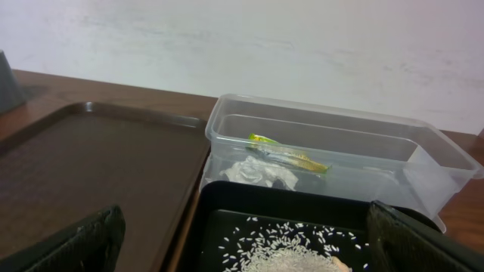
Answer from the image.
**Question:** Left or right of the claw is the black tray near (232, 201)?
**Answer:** left

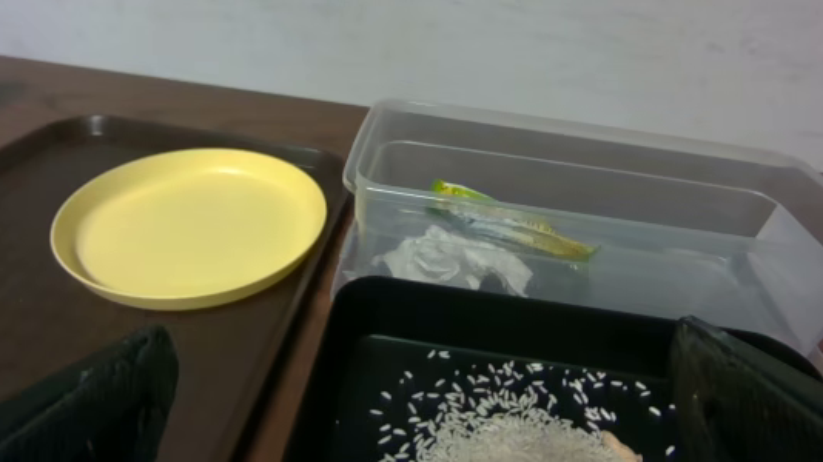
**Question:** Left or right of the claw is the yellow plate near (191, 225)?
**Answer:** left

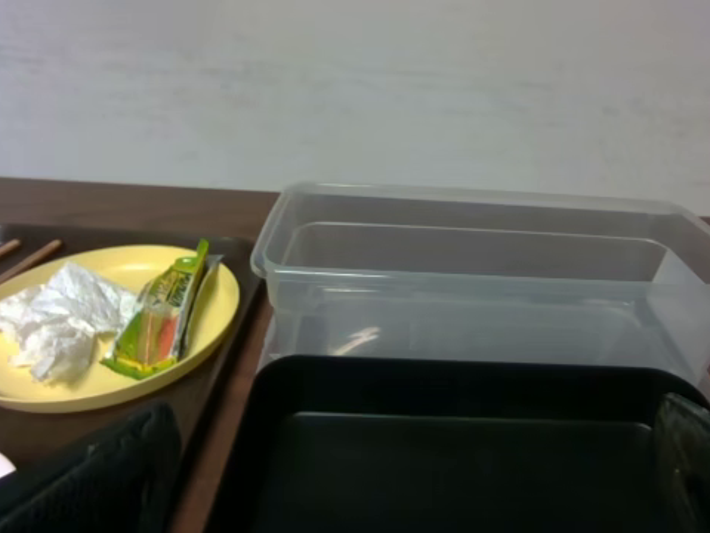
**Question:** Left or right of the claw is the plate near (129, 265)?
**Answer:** left

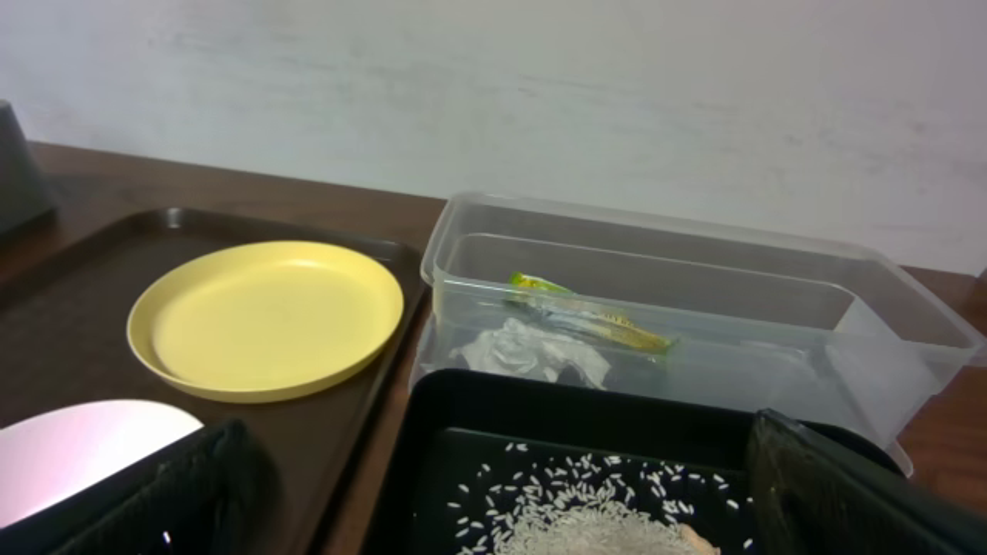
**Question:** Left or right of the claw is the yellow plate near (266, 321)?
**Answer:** left

